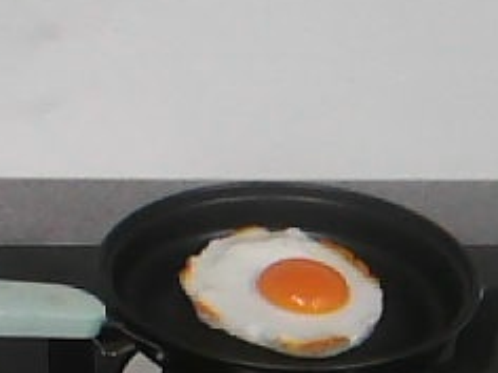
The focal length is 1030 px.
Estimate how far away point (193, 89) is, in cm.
68.4
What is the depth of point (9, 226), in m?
0.650
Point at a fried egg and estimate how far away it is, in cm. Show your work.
Position in the image: (292, 293)
Endpoints: (193, 256), (376, 323)
Apparent size = √((376 − 193)² + (323 − 256)²) = 195 px
True size ≈ 9.0 cm
Depth = focal length × true size / apparent size = 1030 × 9.0 / 195 = 47.5 cm
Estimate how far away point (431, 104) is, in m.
0.700
